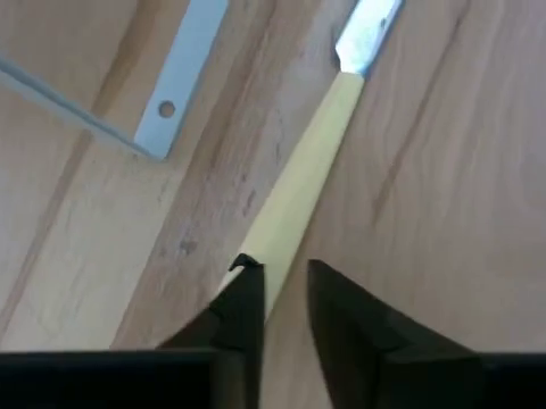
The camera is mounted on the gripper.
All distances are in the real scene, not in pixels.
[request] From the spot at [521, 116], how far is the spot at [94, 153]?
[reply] ~6.0 inches
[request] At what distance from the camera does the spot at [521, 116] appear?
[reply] ~5.1 inches
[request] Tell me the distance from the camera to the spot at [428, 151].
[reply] ~5.1 inches
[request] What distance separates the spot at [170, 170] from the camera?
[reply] ~5.3 inches
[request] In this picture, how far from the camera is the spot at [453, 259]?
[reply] ~4.9 inches
